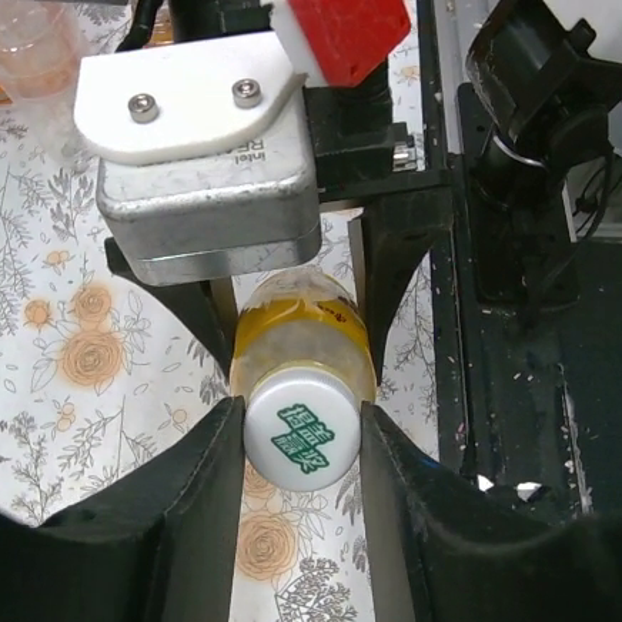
depth reading for the white cap	13.4 centimeters
fingertip-to-small yellow bottle at (x=301, y=367) distance	1.6 centimeters
